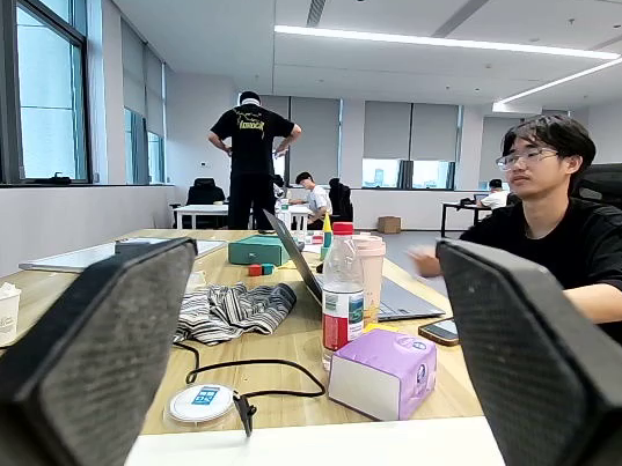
Q1. Width across the purple box seen at x=382, y=372, please. Use m. No need to be exact. Number only.
A1. 0.13

Q2. Depth to the purple box seen at x=382, y=372, please. Use m. No need to be exact. Number only.
A2. 0.38

